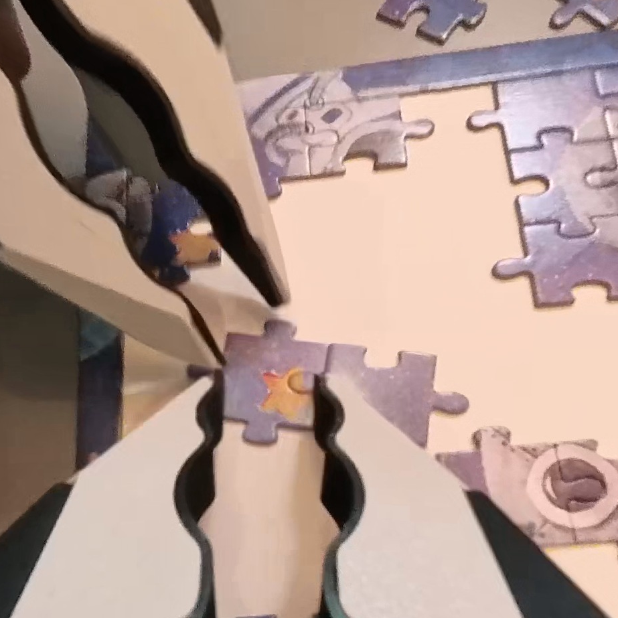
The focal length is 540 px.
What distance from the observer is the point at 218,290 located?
0.575 feet

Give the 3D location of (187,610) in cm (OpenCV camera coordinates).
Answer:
(-1.6, 4.0, 6.3)

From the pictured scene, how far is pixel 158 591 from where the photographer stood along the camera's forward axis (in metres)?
0.066

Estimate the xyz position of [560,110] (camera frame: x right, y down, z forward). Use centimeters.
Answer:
(8.0, -5.9, 19.9)

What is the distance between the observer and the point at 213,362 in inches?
5.95

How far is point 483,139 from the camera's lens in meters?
0.197

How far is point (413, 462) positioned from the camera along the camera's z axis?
0.097m

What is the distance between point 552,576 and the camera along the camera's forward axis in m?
0.073

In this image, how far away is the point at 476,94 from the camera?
0.673ft

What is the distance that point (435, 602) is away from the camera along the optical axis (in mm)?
67

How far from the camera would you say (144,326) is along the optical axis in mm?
137

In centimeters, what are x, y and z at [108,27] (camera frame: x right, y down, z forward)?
(-4.3, -5.6, 12.7)
